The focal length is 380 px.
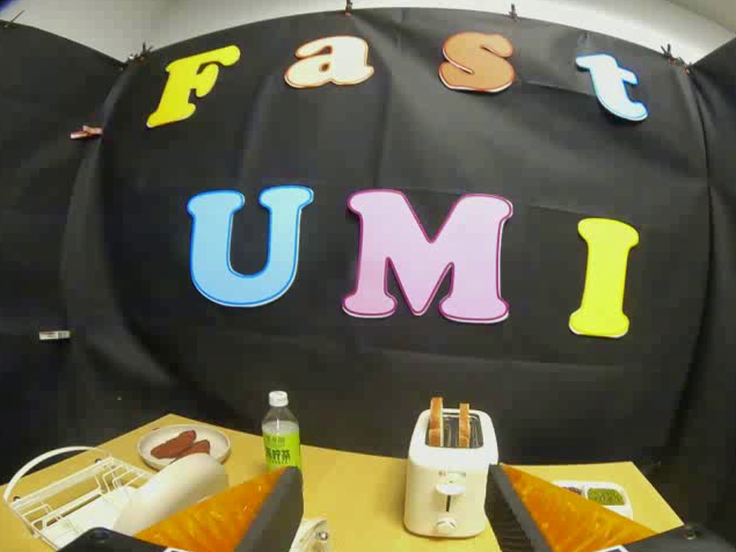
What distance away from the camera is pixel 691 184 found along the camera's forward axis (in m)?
0.701

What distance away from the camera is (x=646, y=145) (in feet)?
2.381

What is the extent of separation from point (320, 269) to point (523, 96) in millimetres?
678

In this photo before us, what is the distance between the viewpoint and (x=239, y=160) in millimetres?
848

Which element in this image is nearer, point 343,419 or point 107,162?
point 343,419

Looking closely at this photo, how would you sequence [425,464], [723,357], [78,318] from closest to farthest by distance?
[425,464] < [723,357] < [78,318]

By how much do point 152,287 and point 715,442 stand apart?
1.493 m

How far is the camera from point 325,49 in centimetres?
84.9

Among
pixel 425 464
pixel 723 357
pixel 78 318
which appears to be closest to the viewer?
pixel 425 464

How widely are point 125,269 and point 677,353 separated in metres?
1.447

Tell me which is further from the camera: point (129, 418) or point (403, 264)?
point (129, 418)

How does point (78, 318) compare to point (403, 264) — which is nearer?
point (403, 264)

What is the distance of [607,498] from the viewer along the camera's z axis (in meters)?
0.440

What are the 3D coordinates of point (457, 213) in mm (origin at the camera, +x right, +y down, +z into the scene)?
(182, -151, 768)

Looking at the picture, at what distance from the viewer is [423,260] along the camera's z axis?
2.529 ft

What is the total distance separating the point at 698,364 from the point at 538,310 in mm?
516

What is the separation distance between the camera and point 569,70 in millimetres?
763

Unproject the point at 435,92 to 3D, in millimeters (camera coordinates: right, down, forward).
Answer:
(145, -508, 798)

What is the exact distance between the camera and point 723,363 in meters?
0.589

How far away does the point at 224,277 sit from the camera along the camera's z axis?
83.2cm

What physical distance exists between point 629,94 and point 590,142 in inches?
10.91

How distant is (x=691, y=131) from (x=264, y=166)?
1.161m

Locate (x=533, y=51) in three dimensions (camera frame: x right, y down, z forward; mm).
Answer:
(414, -719, 779)
